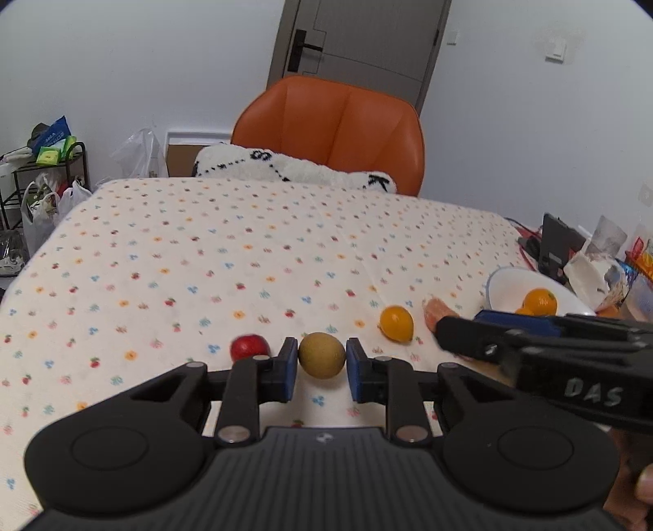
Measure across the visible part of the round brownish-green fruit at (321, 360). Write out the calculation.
Physical size ≈ 2.5 cm
Opposite edges: (321, 332), (321, 378)
Size in pixels = 378 - 332 = 46 px
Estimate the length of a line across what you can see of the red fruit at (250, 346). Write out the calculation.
Physical size ≈ 2.2 cm
Opposite edges: (229, 350), (267, 343)
Size in pixels = √((267 - 229)² + (350 - 343)²) = 39 px
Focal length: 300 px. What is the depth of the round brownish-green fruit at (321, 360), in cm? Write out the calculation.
Depth = focal length × physical size / size in pixels = 300 × 2.5 / 46 = 16.3 cm
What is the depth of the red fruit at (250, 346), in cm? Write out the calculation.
Depth = focal length × physical size / size in pixels = 300 × 2.2 / 39 = 16.9 cm
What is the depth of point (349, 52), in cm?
127.2
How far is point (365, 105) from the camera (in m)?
0.682
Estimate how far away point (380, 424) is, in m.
0.161
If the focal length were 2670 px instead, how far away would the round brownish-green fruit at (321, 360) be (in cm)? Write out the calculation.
Depth = focal length × physical size / size in pixels = 2670 × 2.5 / 46 = 145.1 cm
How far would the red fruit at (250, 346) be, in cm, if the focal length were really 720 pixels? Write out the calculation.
Depth = focal length × physical size / size in pixels = 720 × 2.2 / 39 = 40.6 cm
